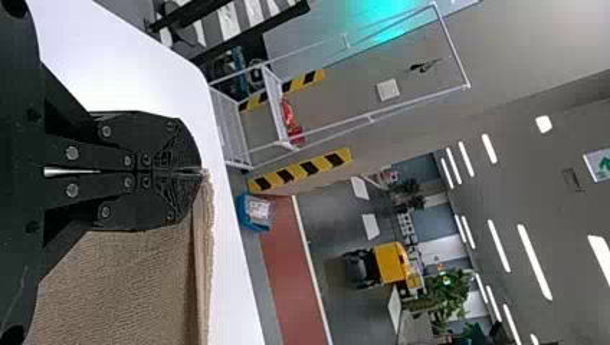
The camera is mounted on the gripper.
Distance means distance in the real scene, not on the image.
How far is the spot at pixel [554, 278] from the spot at pixel [568, 151]? -> About 8.8 ft
Of the spot at pixel [573, 281] and the spot at pixel [568, 151], which sits deeper in the scene? -> The spot at pixel [573, 281]
What's the 3D distance the spot at pixel [573, 281] to the spot at pixel [586, 193]? -> About 5.8 ft
Estimate depth: the spot at pixel [540, 158]. -> About 12.7 ft
Which of these two is further from the camera: the spot at pixel [554, 278], the spot at pixel [586, 193]? -> The spot at pixel [554, 278]
Of the spot at pixel [376, 281] and the spot at pixel [530, 306], which is a longer way from the camera? -> The spot at pixel [530, 306]
